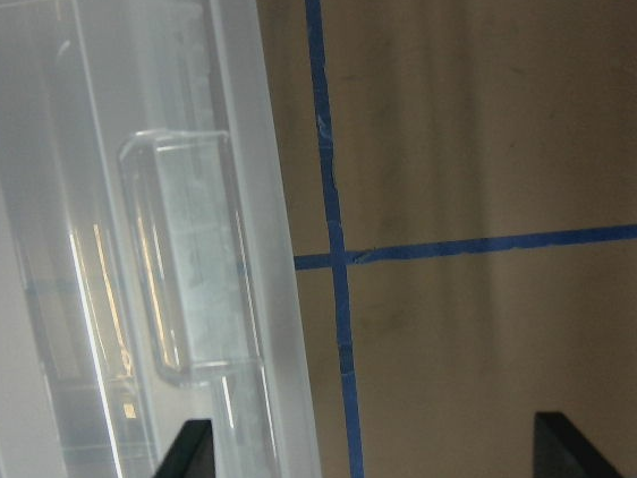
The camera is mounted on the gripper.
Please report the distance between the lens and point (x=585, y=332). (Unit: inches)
14.7 in
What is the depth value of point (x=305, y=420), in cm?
20.6 cm
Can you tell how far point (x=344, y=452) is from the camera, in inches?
15.5 in
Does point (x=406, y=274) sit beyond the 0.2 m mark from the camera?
Yes
